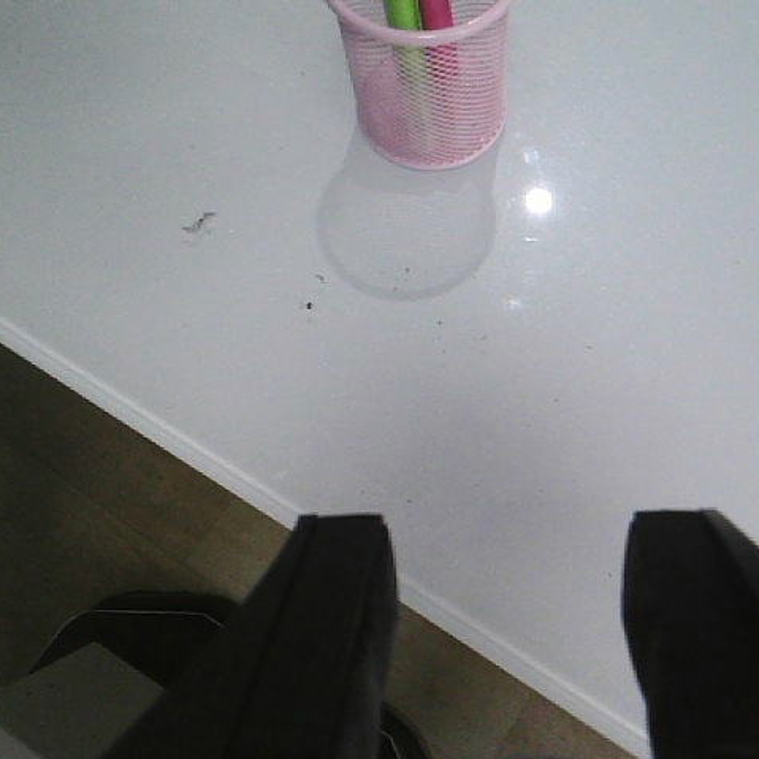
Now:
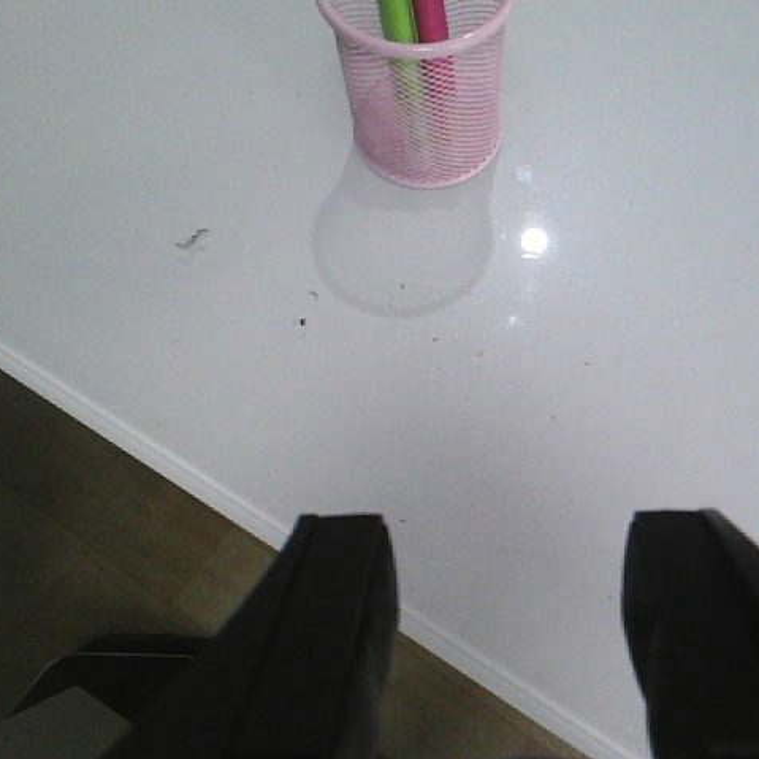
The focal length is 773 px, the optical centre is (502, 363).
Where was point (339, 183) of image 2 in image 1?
[344, 164]
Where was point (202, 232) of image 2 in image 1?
[208, 215]
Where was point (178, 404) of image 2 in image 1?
[189, 386]
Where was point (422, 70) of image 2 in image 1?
[425, 56]
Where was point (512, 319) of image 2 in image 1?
[515, 302]
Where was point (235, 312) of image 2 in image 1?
[243, 295]
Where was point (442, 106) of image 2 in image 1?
[446, 91]
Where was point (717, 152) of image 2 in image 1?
[720, 133]
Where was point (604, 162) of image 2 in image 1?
[607, 143]
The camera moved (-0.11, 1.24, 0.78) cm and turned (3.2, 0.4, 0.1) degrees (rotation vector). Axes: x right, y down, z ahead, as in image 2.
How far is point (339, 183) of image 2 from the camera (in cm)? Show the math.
Same point in image 1: (344, 164)
Lens distortion: small
Corrected for the turn = (344, 164) rotated by (-3.2, -0.4, -0.1) degrees = (340, 209)
Parallax in y = 209 - 183 = 26 px
Pixels from centre = 209 - 363 = -154 px
Depth = (focal length * move down - pixels from centre * move ahead) / parallax = (773 * 1.24 - (-154) * 0.78) / 26 = (958.52 - (-120.12)) / 26 = 1078.64 / 26 = 41.5 cm
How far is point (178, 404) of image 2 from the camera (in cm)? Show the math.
Same point in image 1: (189, 386)
Lens distortion: small
Corrected for the turn = (189, 386) rotated by (-3.2, -0.4, -0.1) degrees = (182, 430)
Parallax in y = 430 - 404 = 26 px
Pixels from centre = 430 - 363 = 67 px
Depth = (focal length * move down - pixels from centre * move ahead) / parallax = (773 * 1.24 - 67 * 0.78) / 26 = (958.52 - 52.26) / 26 = 906.26 / 26 = 34.9 cm
